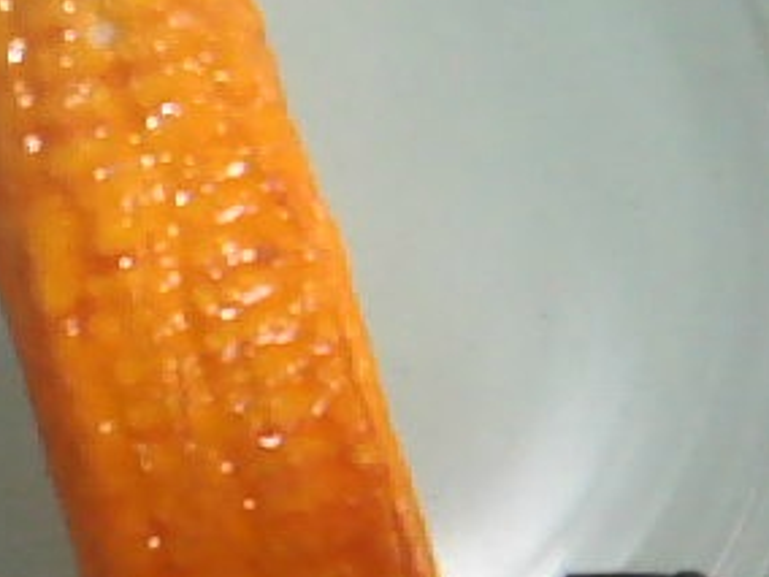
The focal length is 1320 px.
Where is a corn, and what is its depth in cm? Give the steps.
Pixel: (204, 429)
Edges: (51, 460), (377, 369)
Apparent size = √((377 - 51)² + (460 - 369)²) = 338 px
True size ≈ 3.4 cm
Distance from the camera = focal length × true size / apparent size = 1320 × 3.4 / 338 = 13.3 cm
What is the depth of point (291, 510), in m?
0.13
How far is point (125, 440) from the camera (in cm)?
12.6
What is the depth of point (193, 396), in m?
0.12
